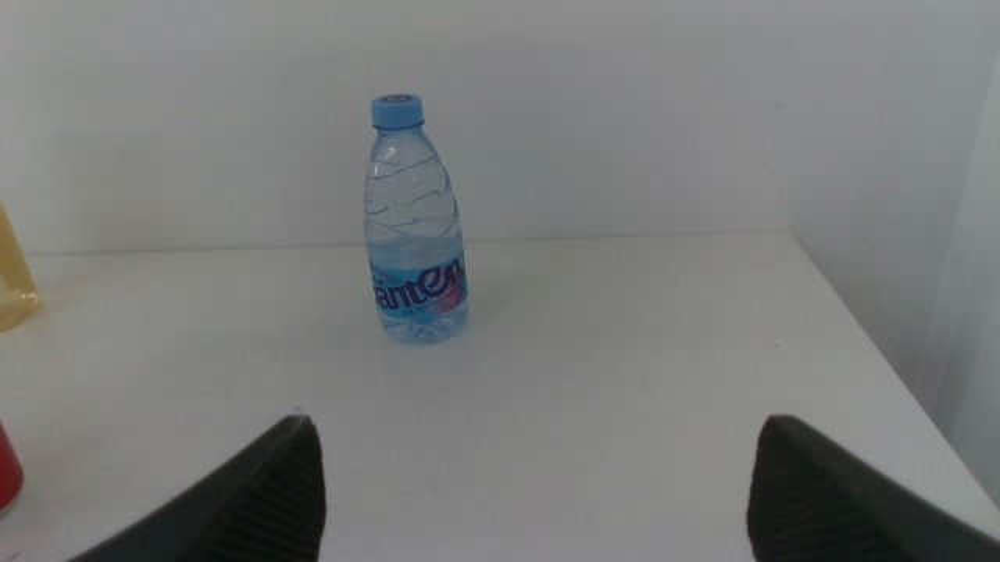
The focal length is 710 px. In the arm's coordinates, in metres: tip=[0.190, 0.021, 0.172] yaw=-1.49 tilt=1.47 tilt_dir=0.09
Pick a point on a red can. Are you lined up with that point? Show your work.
Red can: pixel (11, 473)
Spot straight below the gripper: below the picture
Gap right in the picture ≈ -0.264 m
Gap up in the picture ≈ 0.189 m
Picture right, in the arm's axes = (cos(yaw), sin(yaw)) = (cos(-1.49), sin(-1.49)) = (0.081, -0.997)
Picture up, in the arm's axes = (-sin(yaw), cos(yaw)) = (0.997, 0.081)
Move = gap right × picture right + gap up × picture up = -0.264 × (0.081, -0.997) + 0.189 × (0.997, 0.081) = (0.167, 0.279) m
Goal = tip + move = (0.190, 0.021) + (0.167, 0.279) = (0.357, 0.300) m
Distance to move = √(0.167² + 0.279²) = 0.325 m
Lined up (within 0.02 m)? 0.325 ≥ 0.02, so no
